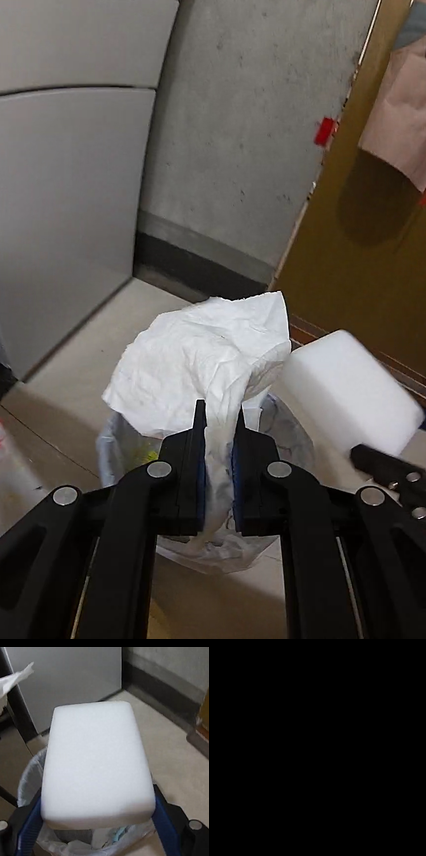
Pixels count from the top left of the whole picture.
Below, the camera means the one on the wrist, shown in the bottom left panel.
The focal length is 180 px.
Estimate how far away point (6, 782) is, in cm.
66.0
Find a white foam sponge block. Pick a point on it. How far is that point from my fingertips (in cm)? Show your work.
Where the fingertips would meet: at (98, 796), depth ≈ 12.9 cm
White foam sponge block: at (94, 759), depth ≈ 11.5 cm
Ahead = object depth - fingertip depth = 11.5 - 12.9 = -1.4 cm
Right of the fingertips ≈ -0.3 cm
Down from the fingertips ≈ -2.8 cm
Straight-line distance = √(ahead² + right² + down²) = √((-1.4)² + (-0.3)² + (-2.8)²) = 3.1 cm
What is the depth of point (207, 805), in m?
0.54
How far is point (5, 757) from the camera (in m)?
0.74
